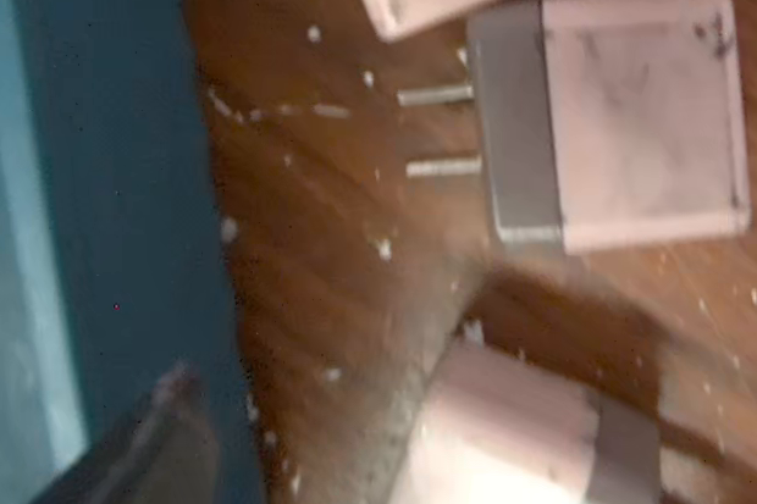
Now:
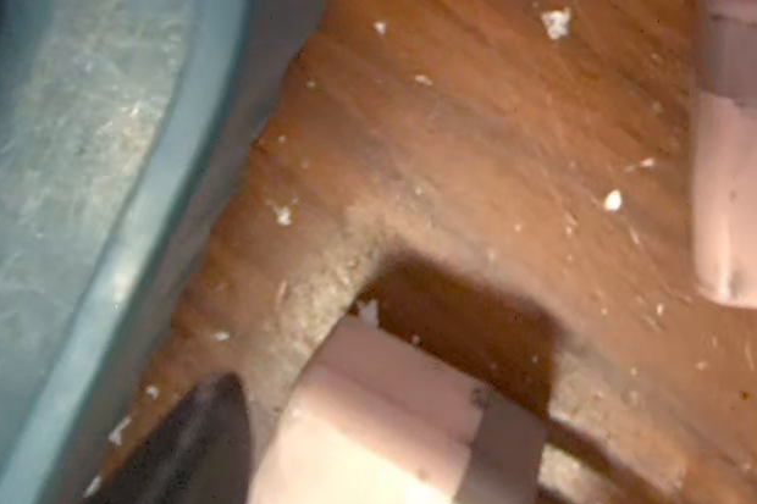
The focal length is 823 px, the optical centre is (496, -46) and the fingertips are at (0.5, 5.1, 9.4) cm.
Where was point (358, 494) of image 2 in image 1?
out of view
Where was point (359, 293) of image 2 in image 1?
[463, 315]
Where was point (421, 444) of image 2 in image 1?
[547, 447]
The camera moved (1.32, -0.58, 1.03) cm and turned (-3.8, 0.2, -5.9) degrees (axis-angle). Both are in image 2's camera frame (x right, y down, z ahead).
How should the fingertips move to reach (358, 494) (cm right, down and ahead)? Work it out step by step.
Match in image 1: out of view, so can't triangulate
Depth: about 13.5 cm
Right of the camera: about -2.3 cm
Down from the camera: about 8.3 cm
From the fingertips = (right, down, depth) - fingertips = (-2.3, 8.3, 13.5) - (0.5, 5.1, 9.4) = (-2.8, 3.2, 4.1) cm
Between the fingers? no
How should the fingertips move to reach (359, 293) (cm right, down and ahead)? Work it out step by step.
Match in image 1: (463, 315)
Lens distortion: small
With the camera's turn undone = (463, 315) rotated by (3.8, -0.2, 5.9) degrees = (428, 247)
Shift in x = 428 - 359 = 69 px
Pixels from centre = 428 - 496 = -68 px
Depth = (focal length * move right - pixels from centre * move ahead) / shift = (823 * 1.32 - (-68) * 1.03) / 69 = (1086.36 - (-70.04)) / 69 = 1156.4 / 69 = 16.8 cm
Right of the camera: about -2.8 cm
Down from the camera: about 6.5 cm
From the fingertips = (right, down, depth) - fingertips = (-2.8, 6.5, 16.8) - (0.5, 5.1, 9.4) = (-3.3, 1.4, 7.4) cm
Between the fingers? no
